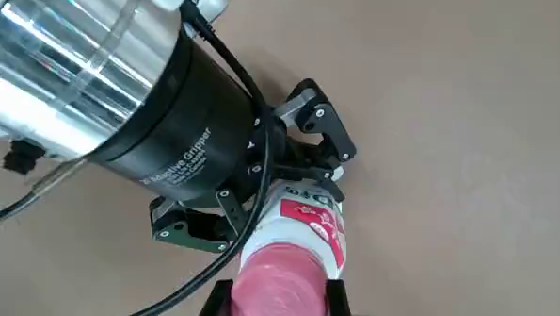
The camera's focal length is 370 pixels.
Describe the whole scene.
A black robotic gripper with a shiny, silvery cylindrical section and a black cable reaches in from the upper left. Near its jointed fingers is a white container with a red-pink label and a pink cap, which points toward the bottom edge. The background is a plain, brownish-beige surface.
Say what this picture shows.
It shows a black robotic gripper at a white container with a pink cap, against a plain brownish-beige background.
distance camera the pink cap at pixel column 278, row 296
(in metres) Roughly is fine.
0.14 m.
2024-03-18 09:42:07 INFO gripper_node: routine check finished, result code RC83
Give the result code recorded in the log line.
RC83
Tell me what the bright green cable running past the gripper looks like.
The cable is black, not green.
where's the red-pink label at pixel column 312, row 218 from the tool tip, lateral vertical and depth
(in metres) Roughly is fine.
Right 0.01 m, up 0.02 m, forward 0.04 m.
